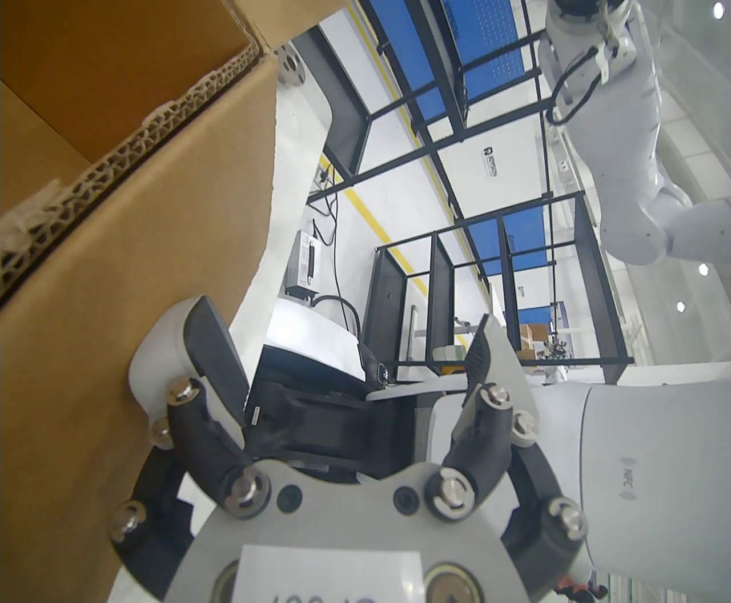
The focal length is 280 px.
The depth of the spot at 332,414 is 70.3cm.
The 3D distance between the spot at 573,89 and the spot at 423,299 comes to 201.0cm.
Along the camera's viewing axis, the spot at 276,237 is 32.4cm out.
